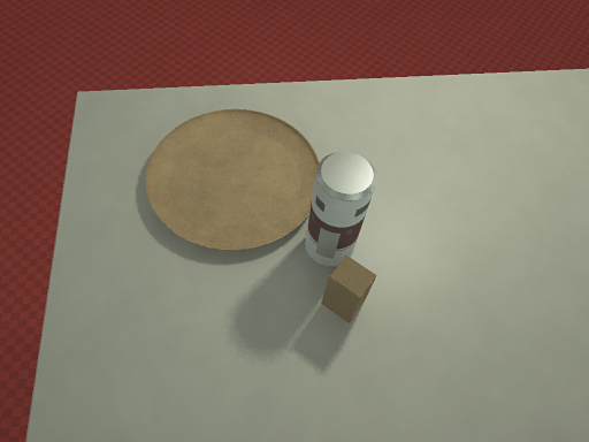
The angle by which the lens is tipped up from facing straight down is 32 deg.
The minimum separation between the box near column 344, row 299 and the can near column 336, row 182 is 1.8 cm.
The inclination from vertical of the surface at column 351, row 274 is 90 deg.
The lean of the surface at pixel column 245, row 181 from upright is 90 deg.
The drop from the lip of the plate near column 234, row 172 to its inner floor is 1.3 cm.
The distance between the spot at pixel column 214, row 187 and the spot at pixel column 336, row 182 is 19.6 cm.
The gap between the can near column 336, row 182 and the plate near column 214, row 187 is 1.0 cm.
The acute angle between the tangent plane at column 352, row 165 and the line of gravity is 90 deg.
